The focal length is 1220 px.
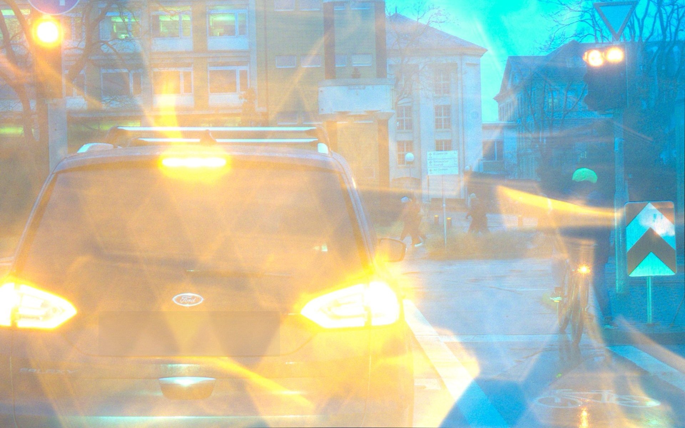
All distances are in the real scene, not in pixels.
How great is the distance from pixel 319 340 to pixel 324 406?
0.85 feet

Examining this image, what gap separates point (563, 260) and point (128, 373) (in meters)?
8.45

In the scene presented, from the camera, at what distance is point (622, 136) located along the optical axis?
40.8 feet

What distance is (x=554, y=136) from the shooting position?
12.6 metres

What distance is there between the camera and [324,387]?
4672mm

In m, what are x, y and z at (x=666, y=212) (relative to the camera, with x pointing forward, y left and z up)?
(12.36, -3.30, -0.03)

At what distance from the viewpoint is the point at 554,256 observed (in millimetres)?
12580

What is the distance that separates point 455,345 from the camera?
503 inches

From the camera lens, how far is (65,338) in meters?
4.79

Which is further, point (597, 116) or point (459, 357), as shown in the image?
point (597, 116)

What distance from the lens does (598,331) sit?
12.5 metres

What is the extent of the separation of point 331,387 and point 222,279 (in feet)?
1.97

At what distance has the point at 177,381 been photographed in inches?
184

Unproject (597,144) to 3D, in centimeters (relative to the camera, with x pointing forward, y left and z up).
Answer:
(1248, -263, 65)

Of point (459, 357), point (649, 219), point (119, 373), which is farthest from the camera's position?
point (649, 219)

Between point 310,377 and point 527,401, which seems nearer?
point 310,377

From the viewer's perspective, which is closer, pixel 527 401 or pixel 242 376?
pixel 242 376

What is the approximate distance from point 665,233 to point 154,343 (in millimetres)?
8638

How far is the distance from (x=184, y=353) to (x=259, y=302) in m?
0.35

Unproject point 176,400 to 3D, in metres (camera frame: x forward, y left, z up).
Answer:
(4.66, 0.62, -0.72)

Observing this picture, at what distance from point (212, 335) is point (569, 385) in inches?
327

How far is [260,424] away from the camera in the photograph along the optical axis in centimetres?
469

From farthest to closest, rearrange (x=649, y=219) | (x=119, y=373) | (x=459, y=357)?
(x=649, y=219) → (x=459, y=357) → (x=119, y=373)
